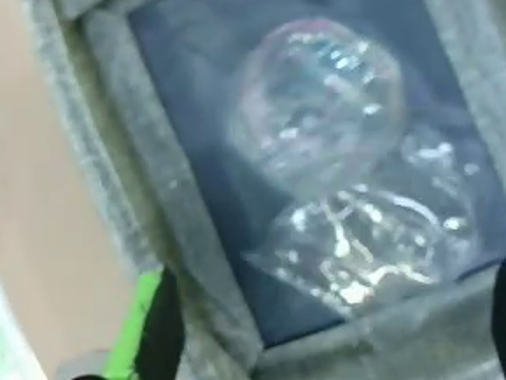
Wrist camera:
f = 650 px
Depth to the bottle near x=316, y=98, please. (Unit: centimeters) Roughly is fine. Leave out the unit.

34

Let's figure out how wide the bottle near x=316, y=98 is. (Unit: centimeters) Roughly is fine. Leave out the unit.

9

